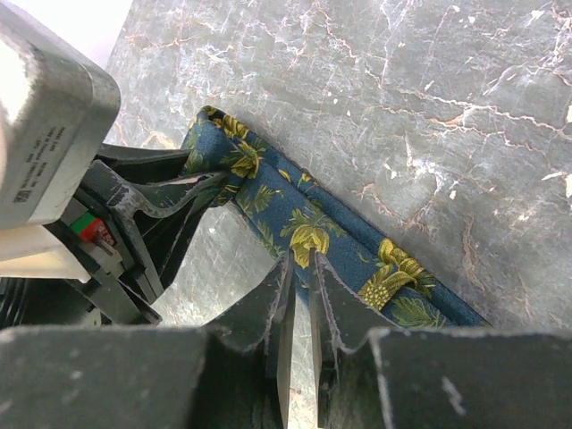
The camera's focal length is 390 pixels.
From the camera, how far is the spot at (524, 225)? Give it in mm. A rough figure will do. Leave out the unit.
138
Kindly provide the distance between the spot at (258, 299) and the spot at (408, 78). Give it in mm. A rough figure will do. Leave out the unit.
140
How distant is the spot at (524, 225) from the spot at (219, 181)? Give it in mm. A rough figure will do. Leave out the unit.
160
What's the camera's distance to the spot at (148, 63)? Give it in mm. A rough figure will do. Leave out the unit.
423
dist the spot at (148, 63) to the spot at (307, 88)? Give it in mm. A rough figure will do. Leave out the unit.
262
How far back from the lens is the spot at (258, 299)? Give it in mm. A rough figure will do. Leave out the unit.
97
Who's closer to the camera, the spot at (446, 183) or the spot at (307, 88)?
spot at (446, 183)
